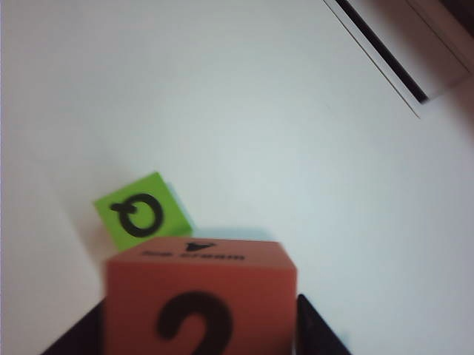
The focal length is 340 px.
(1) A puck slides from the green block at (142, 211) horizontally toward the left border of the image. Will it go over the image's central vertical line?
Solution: no
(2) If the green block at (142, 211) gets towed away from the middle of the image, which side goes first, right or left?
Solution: left
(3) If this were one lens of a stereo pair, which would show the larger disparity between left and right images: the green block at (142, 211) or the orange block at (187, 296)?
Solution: the orange block
